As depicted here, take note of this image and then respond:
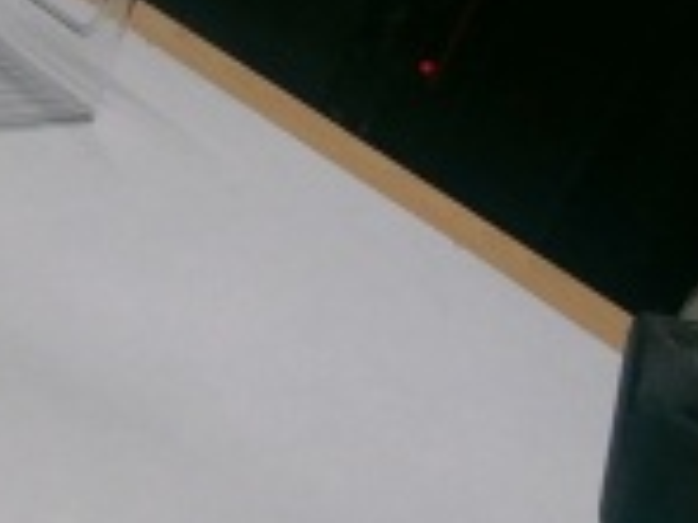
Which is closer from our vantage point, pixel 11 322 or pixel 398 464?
pixel 11 322

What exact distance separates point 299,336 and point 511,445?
79 millimetres

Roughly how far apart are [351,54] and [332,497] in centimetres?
151.4

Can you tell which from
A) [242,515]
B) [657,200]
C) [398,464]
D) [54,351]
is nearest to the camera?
[242,515]

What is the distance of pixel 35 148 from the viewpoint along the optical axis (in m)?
0.394

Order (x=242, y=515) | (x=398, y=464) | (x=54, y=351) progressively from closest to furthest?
(x=242, y=515)
(x=54, y=351)
(x=398, y=464)

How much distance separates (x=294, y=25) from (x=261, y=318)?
141.7 cm

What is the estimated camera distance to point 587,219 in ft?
6.057

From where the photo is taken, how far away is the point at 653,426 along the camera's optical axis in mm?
91

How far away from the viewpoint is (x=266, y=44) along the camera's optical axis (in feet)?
5.697

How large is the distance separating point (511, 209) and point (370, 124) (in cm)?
29.9

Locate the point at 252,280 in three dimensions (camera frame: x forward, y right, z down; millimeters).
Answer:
(378, -36, 7)

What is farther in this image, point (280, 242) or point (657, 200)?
point (657, 200)

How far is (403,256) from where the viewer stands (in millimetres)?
450

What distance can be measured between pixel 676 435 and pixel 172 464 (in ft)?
0.674

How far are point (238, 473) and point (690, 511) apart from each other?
0.690 feet

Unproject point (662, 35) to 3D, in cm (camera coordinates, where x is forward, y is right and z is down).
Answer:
(169.0, 45.4, -33.8)

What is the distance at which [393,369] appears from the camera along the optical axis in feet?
1.205

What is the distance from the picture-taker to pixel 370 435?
0.329m

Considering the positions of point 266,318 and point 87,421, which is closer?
point 87,421

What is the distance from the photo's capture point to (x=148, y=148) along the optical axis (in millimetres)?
436

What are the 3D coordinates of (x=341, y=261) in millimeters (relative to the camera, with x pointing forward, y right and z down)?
(423, -5, 0)

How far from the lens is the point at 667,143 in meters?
1.773
